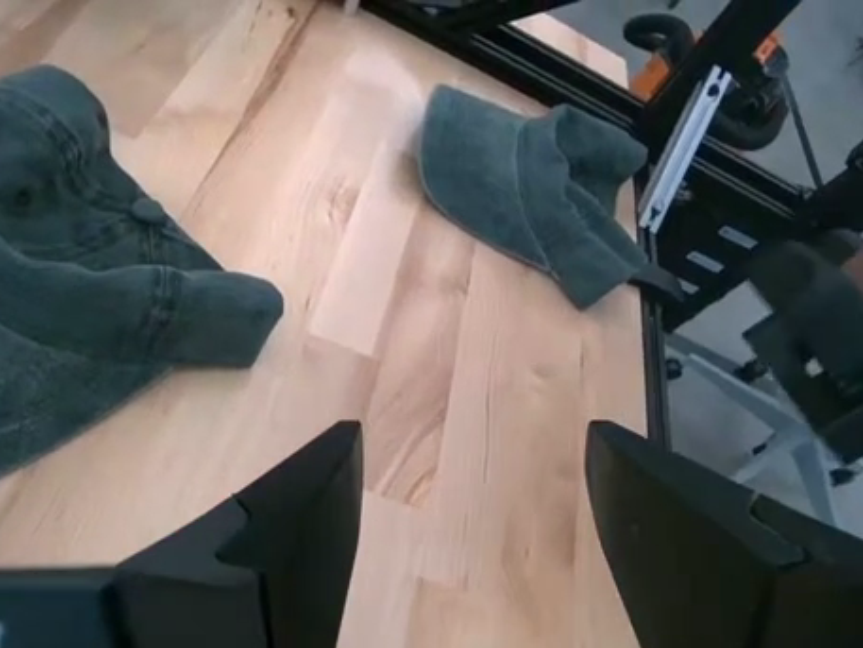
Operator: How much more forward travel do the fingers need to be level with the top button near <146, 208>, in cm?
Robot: About 24.3 centimetres
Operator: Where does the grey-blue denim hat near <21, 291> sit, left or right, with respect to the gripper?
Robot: Left
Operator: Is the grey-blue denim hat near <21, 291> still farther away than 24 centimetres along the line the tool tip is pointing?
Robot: No
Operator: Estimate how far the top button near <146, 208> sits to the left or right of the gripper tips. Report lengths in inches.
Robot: Left: 6.4 inches
